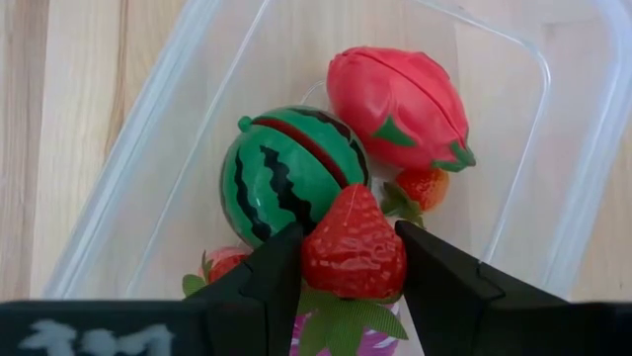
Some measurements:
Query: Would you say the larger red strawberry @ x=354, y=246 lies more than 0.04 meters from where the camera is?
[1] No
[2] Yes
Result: 2
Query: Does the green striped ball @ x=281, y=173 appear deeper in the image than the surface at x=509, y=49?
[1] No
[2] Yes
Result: 1
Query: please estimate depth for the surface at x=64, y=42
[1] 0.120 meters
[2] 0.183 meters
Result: 2
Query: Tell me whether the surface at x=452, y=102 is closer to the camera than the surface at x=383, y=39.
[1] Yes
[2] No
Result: 1
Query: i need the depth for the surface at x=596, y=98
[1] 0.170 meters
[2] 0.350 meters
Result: 1
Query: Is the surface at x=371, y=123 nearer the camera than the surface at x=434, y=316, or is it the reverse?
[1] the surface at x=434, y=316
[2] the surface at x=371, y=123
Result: 1
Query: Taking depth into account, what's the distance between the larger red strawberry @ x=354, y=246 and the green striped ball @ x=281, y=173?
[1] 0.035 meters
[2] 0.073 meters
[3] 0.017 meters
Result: 1
